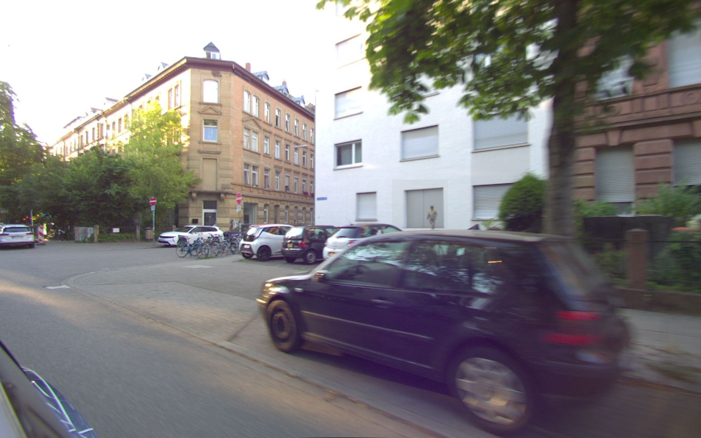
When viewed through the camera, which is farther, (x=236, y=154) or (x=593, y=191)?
(x=236, y=154)

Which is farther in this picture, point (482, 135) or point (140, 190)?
point (140, 190)

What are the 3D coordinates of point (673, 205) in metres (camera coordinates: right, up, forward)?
(8.39, 0.31, 9.30)

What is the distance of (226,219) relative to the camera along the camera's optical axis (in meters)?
32.1

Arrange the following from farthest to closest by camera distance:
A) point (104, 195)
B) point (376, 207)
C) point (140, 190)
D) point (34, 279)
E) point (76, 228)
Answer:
point (76, 228), point (140, 190), point (104, 195), point (376, 207), point (34, 279)

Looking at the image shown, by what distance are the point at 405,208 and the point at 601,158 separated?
7777 mm

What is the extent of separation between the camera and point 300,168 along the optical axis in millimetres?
44689

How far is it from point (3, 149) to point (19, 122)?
17.9 meters

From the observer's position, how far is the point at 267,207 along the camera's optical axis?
125 feet

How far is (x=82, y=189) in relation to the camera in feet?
82.1

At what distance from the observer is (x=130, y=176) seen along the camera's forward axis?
25.8 m

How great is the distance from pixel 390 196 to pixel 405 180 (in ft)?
3.61

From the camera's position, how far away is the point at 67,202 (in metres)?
27.9

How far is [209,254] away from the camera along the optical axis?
17.3 metres

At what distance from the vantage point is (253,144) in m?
35.9

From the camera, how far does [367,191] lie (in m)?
18.7

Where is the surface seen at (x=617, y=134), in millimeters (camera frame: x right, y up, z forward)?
(8851, 2627, 11834)

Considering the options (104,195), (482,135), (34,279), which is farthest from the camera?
(104,195)

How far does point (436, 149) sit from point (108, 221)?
24688 millimetres

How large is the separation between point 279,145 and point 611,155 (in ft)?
108

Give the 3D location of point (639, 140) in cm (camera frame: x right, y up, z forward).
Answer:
(936, 238, 1158)

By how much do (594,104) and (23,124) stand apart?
206 feet

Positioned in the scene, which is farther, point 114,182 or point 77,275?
point 114,182
